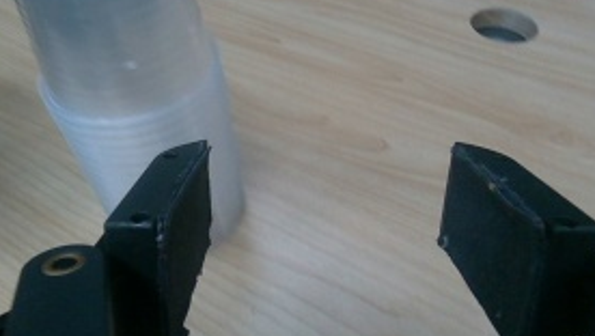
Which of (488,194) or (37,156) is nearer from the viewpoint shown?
(488,194)

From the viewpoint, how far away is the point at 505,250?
80mm

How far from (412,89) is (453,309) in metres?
0.156

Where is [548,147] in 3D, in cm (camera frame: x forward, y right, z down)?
(28.1, 14.8, -1.2)

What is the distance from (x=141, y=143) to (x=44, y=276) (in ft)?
0.371

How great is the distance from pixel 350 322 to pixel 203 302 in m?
0.068

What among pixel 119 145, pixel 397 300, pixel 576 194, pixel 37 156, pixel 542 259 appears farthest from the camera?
pixel 37 156

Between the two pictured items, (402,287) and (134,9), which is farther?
(402,287)

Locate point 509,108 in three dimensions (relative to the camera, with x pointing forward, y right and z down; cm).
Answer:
(30.4, 13.6, -3.8)

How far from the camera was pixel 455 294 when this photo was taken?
0.725 ft

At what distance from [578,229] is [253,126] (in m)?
0.241

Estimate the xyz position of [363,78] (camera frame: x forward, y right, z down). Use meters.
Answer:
(0.327, 0.046, -0.062)

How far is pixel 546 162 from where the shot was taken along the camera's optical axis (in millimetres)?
273

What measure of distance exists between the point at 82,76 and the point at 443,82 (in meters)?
0.242

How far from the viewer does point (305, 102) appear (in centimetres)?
31.2

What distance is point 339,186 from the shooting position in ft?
0.866

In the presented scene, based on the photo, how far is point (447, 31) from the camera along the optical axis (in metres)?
0.363

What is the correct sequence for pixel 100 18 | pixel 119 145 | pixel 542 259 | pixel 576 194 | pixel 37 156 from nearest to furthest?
pixel 542 259 < pixel 100 18 < pixel 119 145 < pixel 576 194 < pixel 37 156

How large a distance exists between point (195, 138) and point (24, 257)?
0.127 meters

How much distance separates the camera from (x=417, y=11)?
382 millimetres

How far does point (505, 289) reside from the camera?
0.261 ft

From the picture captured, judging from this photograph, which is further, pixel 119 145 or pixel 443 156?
pixel 443 156

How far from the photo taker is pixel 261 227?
0.247 meters
